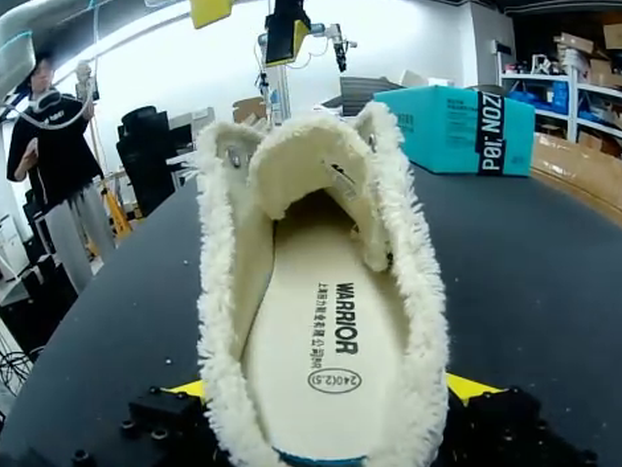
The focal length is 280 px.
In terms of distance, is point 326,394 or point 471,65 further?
point 471,65

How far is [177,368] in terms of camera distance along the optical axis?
4.84 inches

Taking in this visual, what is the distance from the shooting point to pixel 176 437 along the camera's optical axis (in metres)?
0.051

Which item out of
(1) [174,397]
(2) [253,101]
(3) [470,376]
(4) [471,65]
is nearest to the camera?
(1) [174,397]

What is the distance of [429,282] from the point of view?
0.252 ft

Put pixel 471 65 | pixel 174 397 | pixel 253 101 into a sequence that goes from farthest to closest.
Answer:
pixel 471 65 > pixel 253 101 > pixel 174 397

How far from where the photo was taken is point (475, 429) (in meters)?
0.052

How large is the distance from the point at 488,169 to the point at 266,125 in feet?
4.461

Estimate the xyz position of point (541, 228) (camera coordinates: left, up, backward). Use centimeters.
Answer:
(-24.6, 1.5, -22.3)

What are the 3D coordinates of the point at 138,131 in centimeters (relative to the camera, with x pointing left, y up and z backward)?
(115.9, 71.9, -152.3)

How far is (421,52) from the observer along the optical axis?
8.930ft

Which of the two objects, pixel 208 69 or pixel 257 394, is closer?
pixel 257 394

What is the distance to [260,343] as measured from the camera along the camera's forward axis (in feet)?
0.306

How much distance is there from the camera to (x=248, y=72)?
277.2cm

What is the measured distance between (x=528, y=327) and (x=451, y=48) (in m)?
3.937

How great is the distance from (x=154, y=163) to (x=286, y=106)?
961 mm

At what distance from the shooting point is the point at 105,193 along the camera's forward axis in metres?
2.292

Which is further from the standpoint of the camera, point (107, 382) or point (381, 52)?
point (381, 52)

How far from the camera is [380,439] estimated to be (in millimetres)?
54

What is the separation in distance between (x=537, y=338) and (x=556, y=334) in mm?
16

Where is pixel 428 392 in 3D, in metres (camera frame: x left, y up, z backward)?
(-0.028, -0.038, -0.054)

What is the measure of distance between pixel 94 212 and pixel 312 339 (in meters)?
1.758

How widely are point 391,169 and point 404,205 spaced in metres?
0.014
